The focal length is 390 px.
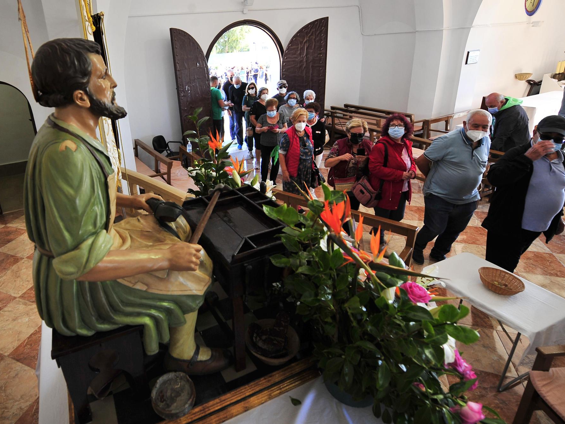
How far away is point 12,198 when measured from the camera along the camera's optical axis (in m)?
6.19

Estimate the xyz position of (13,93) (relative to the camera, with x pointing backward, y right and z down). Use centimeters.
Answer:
(-754, -527, -232)

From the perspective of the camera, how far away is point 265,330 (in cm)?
164

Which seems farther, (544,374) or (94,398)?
(544,374)

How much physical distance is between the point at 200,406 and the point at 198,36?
7.64m

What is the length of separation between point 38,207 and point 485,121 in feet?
11.1

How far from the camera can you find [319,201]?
1.42 m

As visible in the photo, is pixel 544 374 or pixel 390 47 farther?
pixel 390 47

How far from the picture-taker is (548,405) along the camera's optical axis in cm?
196

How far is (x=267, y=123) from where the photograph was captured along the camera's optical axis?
19.2 ft

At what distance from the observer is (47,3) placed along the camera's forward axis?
3.39 meters

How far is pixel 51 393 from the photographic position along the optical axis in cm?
168

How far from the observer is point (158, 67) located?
7371mm

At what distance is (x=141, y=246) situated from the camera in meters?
1.33

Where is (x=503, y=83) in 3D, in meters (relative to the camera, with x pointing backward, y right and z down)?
(-10.41, 5.85, -3.40)

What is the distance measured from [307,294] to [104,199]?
2.33ft

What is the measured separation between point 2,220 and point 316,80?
6.94 metres

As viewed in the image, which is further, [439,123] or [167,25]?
[439,123]

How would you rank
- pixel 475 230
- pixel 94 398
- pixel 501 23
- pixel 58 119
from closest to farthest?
pixel 58 119 → pixel 94 398 → pixel 475 230 → pixel 501 23

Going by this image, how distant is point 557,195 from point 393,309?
99.4 inches

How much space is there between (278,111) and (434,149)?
322cm

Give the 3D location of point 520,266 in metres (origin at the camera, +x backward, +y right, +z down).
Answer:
(-4.19, 2.54, 0.58)

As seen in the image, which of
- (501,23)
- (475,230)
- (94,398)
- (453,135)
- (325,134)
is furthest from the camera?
(501,23)
